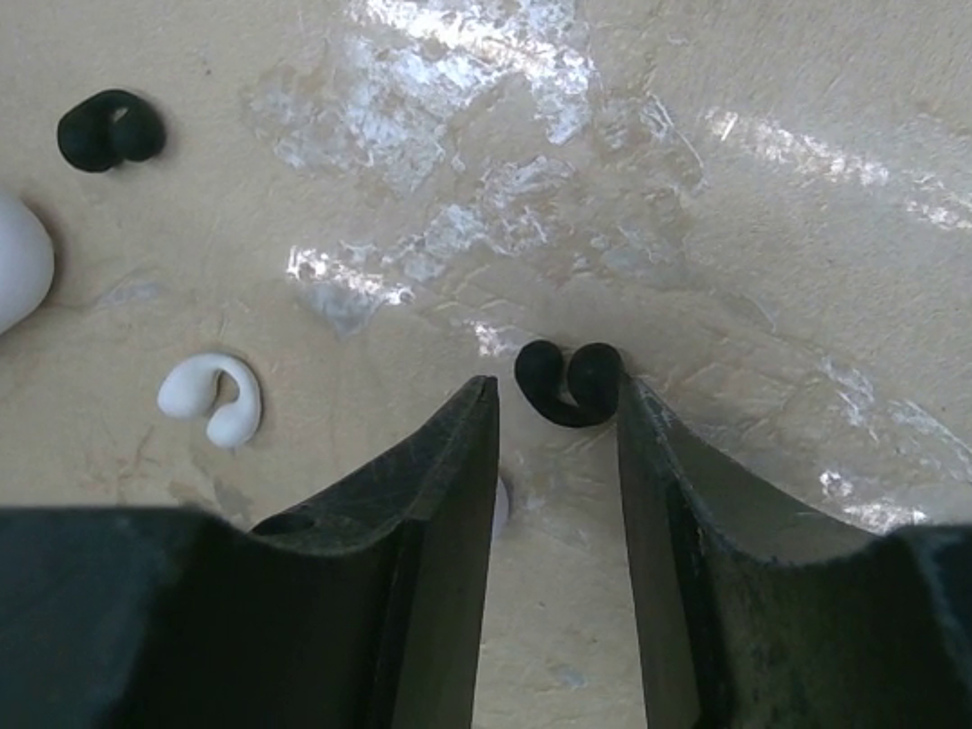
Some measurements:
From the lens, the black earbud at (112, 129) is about 7.6 in away.
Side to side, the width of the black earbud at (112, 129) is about 1.1 in.
